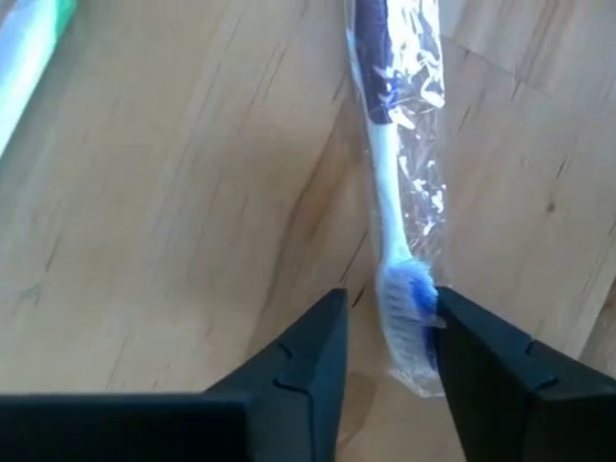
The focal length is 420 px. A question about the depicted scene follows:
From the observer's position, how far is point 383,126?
96mm

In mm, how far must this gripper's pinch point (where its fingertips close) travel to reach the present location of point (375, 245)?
16

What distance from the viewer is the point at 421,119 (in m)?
0.10

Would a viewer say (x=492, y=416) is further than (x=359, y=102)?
No

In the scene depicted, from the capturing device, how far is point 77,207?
4.10 inches

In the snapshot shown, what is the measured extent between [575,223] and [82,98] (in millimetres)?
134

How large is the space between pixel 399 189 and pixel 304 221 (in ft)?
0.09

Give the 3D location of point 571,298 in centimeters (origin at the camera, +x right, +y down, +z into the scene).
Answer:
(8.0, 2.0, 11.7)

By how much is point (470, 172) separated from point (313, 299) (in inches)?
2.13

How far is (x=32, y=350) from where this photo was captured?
10.7cm

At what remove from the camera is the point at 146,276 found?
0.352 feet

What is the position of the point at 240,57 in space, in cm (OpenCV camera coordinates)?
(-1.6, -4.2, 10.3)

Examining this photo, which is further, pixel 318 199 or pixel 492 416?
pixel 318 199

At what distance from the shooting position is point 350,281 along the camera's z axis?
4.38 inches

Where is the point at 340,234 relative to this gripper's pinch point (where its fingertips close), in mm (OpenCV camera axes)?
(-14, -18, 2)

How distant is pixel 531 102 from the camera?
0.11 m

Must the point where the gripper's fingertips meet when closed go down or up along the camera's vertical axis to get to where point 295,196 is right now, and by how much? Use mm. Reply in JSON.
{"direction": "up", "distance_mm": 27}

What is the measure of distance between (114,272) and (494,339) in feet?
0.29

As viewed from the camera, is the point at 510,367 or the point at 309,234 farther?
the point at 309,234

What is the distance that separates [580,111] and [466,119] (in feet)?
0.12

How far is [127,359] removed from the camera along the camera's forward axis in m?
0.11

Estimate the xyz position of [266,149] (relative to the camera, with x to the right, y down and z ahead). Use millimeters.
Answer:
(-10, -20, 106)

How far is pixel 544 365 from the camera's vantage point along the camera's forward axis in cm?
6.1

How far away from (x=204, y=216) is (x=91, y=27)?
0.05 meters

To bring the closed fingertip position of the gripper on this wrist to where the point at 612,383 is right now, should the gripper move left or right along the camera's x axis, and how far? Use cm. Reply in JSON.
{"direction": "right", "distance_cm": 2.2}
